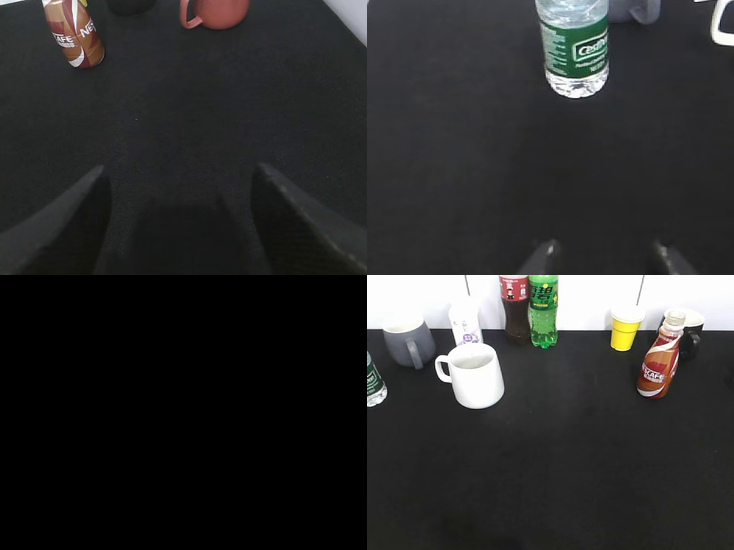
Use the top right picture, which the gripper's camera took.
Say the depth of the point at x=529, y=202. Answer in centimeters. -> 35.1 cm
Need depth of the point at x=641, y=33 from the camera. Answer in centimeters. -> 49.2 cm
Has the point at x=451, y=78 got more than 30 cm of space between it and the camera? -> Yes
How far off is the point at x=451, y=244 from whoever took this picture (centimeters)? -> 33.3 cm
